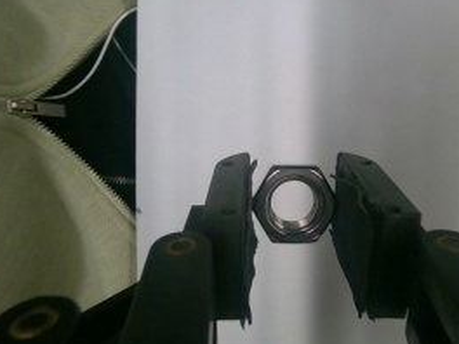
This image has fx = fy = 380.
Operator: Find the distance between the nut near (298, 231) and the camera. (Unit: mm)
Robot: around 92 millimeters
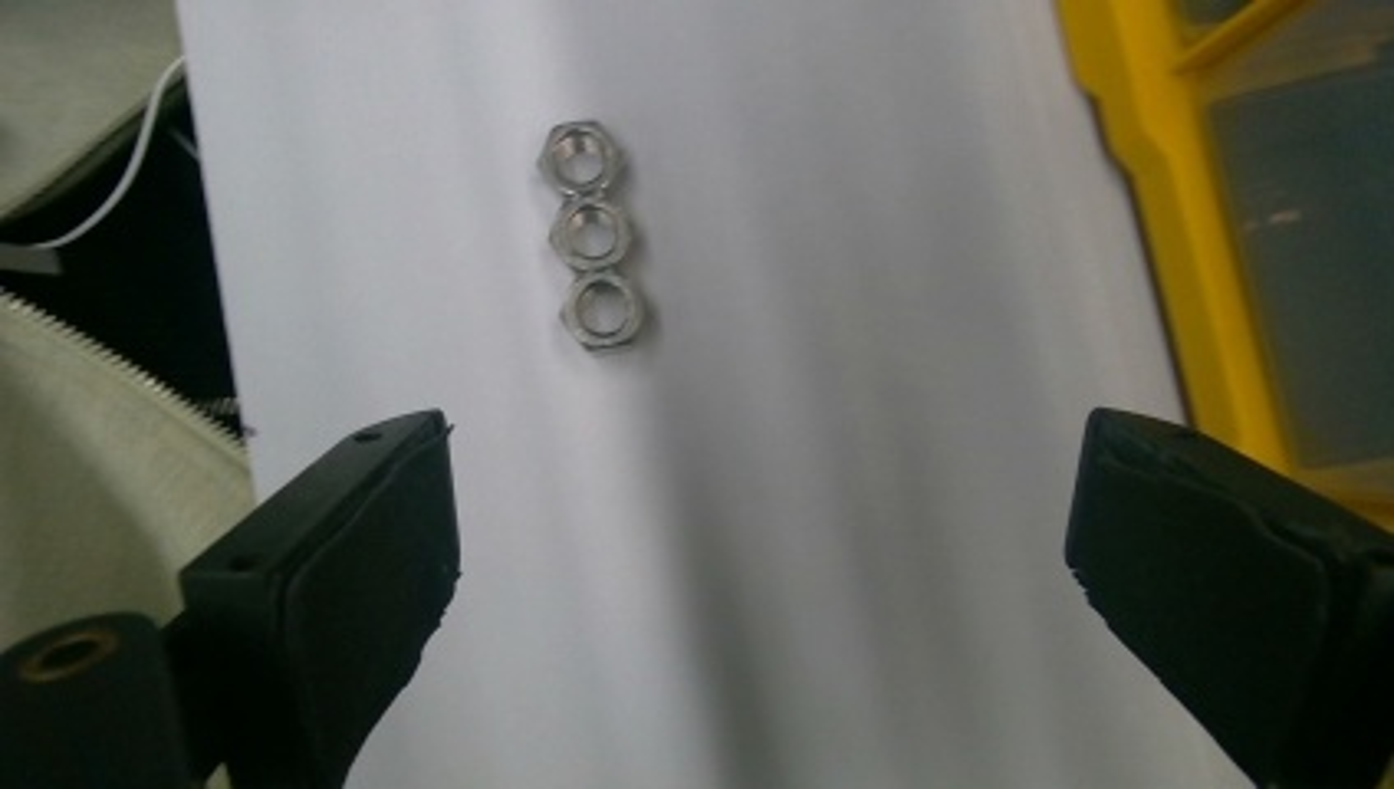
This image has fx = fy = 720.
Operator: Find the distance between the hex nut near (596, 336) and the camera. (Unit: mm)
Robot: around 197 millimeters
